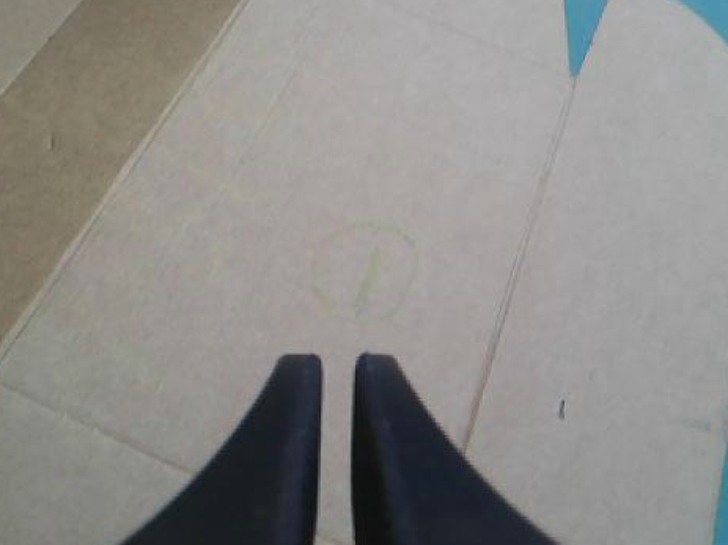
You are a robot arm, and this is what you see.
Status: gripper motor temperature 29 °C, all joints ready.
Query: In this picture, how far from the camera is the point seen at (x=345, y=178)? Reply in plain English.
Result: The point seen at (x=345, y=178) sits about 15.4 inches away.
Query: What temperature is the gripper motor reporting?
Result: 29 °C
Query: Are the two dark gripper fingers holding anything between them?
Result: No, the gap between the fingers is empty.
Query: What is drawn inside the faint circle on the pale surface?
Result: A short, faint green line
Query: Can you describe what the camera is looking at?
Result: The view shows a pale, flat, cardboard-like surface with creases or seams running across it and a faint green circle drawn near the middle. A browner strip runs along the upper left, and bits of bright blue show at the right side. Two dark gripper fingers reach in from the bottom.
